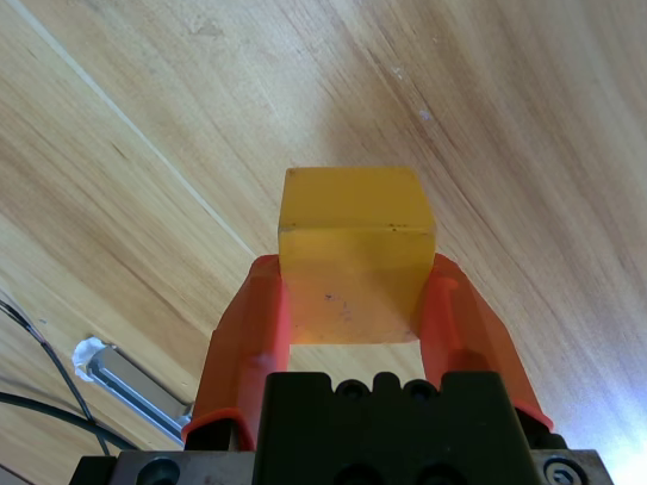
Question: Camera distance of the yellow cube near (354, 253) in mm? Roughly is fine. Digits only.
Answer: 123

Question: 72 mm: is the point at (386, 171) farther than that from the camera?
Answer: Yep.

Question: From where this photo was taken, how far away is the point at (197, 273) in mm? Roughly is fine. Digits only.
Answer: 234

Question: Please tell me the depth of the point at (543, 22) as seen from the camera. Use mm. Roughly is fine. Digits only.
Answer: 155

Question: depth from camera for the point at (31, 25)
Use mm. Roughly is fine. Digits only.
Answer: 177

Question: Can you tell how far the point at (286, 123) is from the camera in mm? Roughly is fine. Digits only.
Answer: 186

Question: nearer the camera? the point at (402, 333) or the point at (5, 41)
Answer: point at (402, 333)

